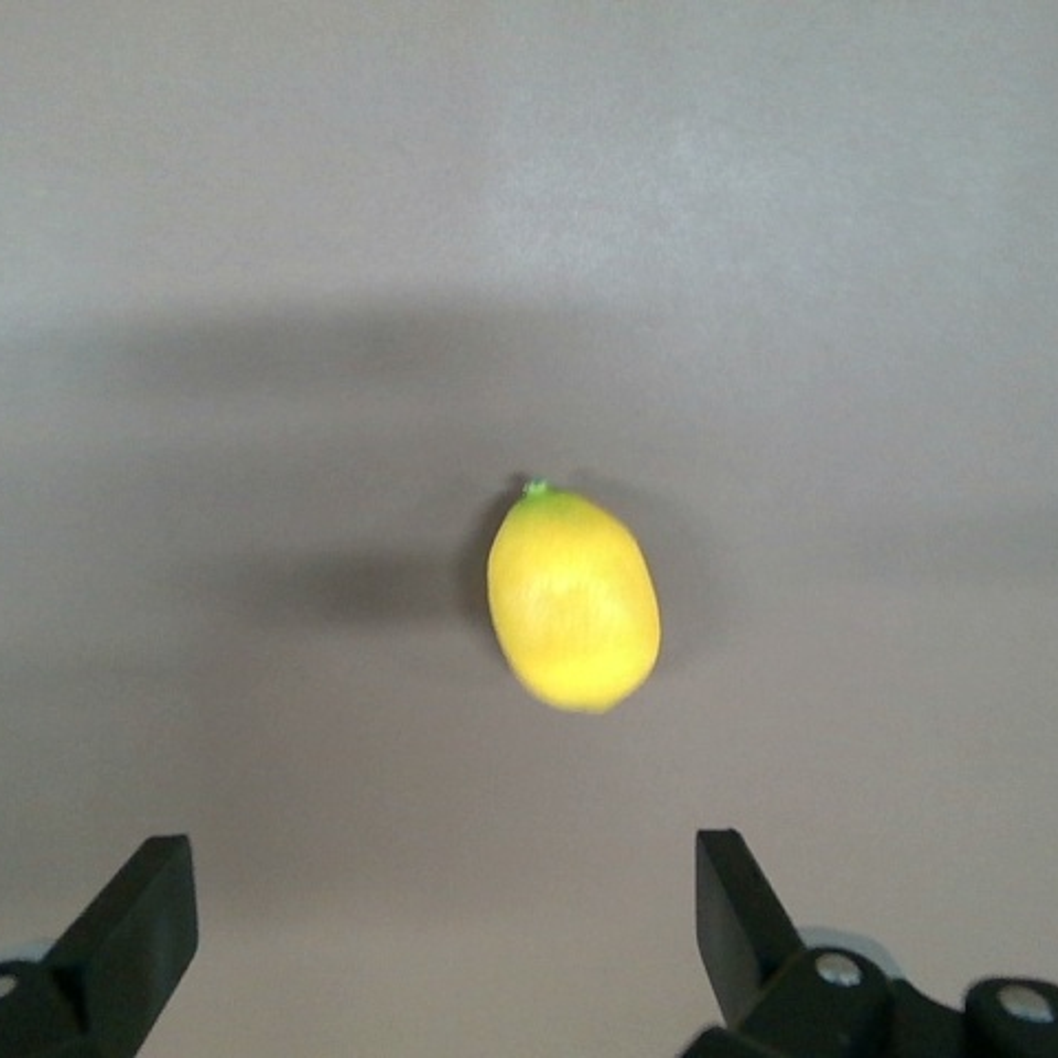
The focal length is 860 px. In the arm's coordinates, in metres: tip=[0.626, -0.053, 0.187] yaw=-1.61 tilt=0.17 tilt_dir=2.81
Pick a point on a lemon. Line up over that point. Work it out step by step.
Lemon: pixel (574, 607)
Going straight down, the gripper lands at: (488, 589)
Gap right in the image ≈ 0.029 m
Gap up in the image ≈ -0.003 m
Image right, in the arm's axes = (cos(yaw), sin(yaw)) = (cos(-1.61), sin(-1.61)) = (-0.039, -0.999)
Image up, in the arm's axes = (-sin(yaw), cos(yaw)) = (0.999, -0.039)
Move = gap right × image right + gap up × image up = 0.029 × (-0.039, -0.999) + (-0.003) × (0.999, -0.039) = (-0.004, -0.029) m
Goal = tip + move = (0.626, -0.053) + (-0.004, -0.029) = (0.622, -0.082) m
Distance to move = √((-0.004)² + (-0.029)²) = 0.029 m
Lined up before moving (within 0.02 m)? 0.029 ≥ 0.02, so no
